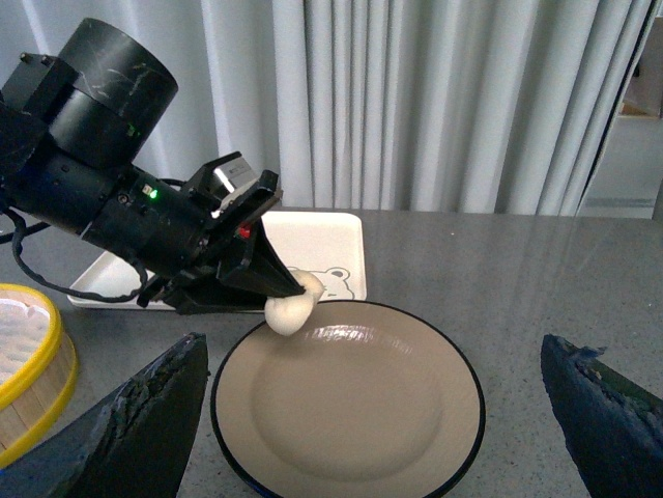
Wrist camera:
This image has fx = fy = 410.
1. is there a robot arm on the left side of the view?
Yes, there's a robot arm on the left.
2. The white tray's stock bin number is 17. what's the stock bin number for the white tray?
Bin 17
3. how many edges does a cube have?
12 edges
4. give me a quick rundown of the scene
A black robot arm reaches in from the left and holds a pale, rounded item over a round beige plate with a dark rim. A white tray with a bear drawing sits behind it, and a round yellow-rimmed container is at the left edge. Everything is on a grey surface in front of a white curtain.
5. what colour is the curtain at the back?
The curtain is white.
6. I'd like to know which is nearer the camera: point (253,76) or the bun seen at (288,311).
the bun seen at (288,311)
